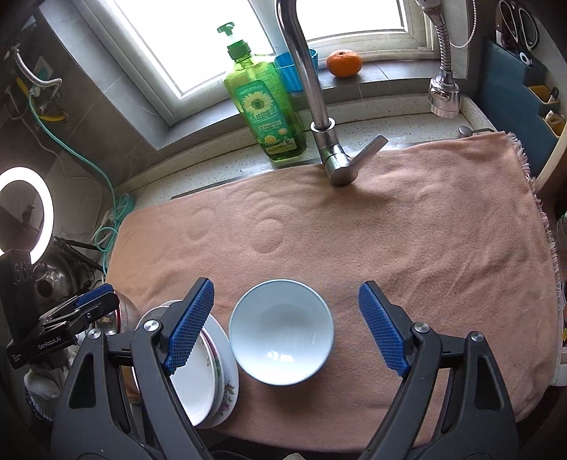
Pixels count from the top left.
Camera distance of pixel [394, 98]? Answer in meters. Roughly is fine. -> 0.35 meters
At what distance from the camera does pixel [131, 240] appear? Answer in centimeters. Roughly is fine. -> 45 centimeters
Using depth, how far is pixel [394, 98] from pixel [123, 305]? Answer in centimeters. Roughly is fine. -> 64 centimeters
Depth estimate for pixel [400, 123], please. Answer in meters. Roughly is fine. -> 0.37 meters
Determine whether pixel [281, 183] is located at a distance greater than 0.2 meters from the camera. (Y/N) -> Y
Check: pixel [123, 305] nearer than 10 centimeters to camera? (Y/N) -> N
